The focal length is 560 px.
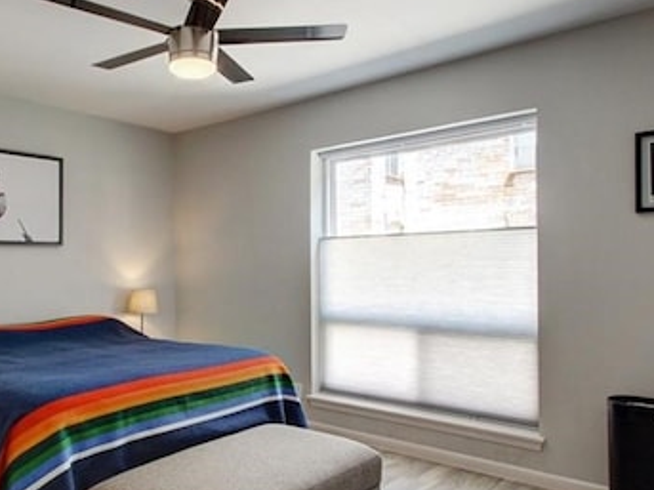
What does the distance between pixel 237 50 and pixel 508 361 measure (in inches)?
94.9

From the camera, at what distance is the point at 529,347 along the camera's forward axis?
11.2 ft

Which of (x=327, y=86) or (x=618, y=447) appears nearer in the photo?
(x=618, y=447)

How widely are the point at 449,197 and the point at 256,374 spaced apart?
1.74m

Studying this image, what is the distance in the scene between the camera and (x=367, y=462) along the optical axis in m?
2.37

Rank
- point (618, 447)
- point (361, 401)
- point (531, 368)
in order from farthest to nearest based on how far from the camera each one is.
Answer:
point (361, 401) → point (531, 368) → point (618, 447)

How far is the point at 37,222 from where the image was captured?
3.87 m

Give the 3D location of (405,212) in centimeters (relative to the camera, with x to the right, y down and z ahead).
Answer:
(51, -22, 394)

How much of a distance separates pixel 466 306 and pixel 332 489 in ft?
5.80

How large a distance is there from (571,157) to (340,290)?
1.71m

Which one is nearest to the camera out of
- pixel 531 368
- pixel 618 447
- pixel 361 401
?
pixel 618 447

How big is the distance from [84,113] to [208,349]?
237cm

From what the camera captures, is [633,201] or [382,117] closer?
[633,201]

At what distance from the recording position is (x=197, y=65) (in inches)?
86.1

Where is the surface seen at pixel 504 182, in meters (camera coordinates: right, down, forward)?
(1.03, -0.37, 3.56)

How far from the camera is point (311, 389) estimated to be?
4199 mm

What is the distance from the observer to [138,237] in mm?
4693

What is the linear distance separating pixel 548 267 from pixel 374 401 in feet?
4.79

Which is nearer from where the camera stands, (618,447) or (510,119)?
(618,447)

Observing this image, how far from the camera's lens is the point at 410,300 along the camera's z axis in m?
3.83

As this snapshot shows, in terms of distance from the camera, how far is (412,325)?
3821 mm

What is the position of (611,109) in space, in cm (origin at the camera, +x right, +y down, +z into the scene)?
(143, -69, 315)

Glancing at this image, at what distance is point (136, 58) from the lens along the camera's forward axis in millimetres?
2387
